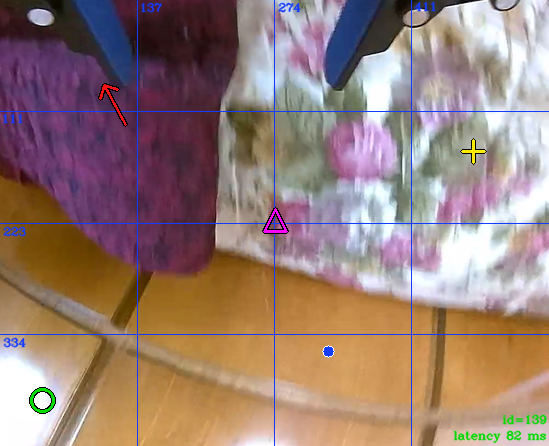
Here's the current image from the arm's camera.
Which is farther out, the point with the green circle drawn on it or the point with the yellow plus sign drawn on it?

the point with the green circle drawn on it

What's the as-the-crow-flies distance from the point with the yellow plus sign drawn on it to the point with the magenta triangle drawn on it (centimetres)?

17.6 cm

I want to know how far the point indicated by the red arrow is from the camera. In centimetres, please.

16.4 cm

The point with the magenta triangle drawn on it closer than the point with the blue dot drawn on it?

yes

